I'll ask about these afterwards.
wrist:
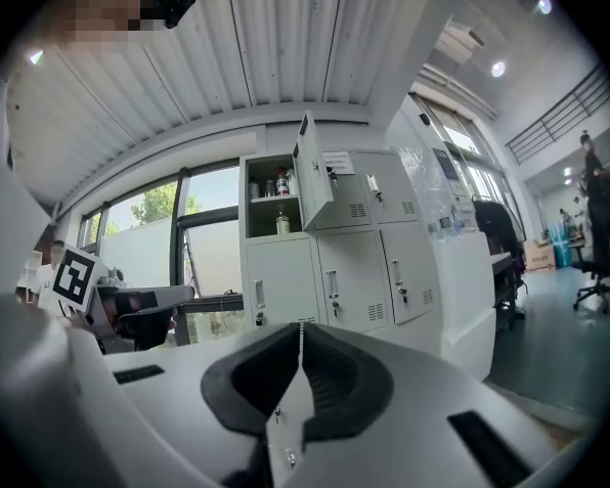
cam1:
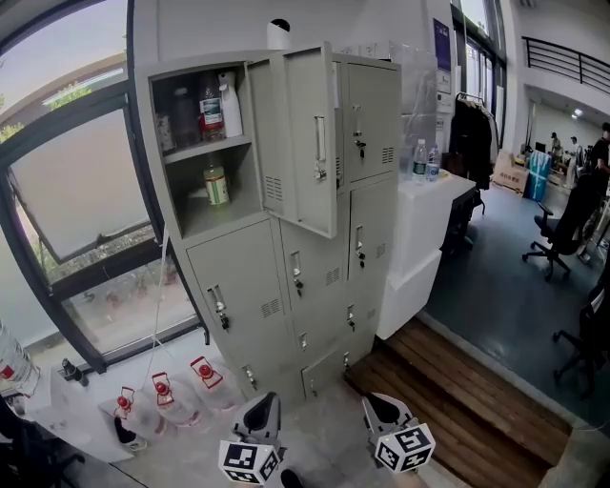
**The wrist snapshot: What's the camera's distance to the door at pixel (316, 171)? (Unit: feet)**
1.6

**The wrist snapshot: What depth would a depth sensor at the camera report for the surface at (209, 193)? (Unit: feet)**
4.9

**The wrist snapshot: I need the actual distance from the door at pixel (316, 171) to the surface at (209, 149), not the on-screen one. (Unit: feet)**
5.0

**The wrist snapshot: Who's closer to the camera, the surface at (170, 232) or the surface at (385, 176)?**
surface at (385, 176)

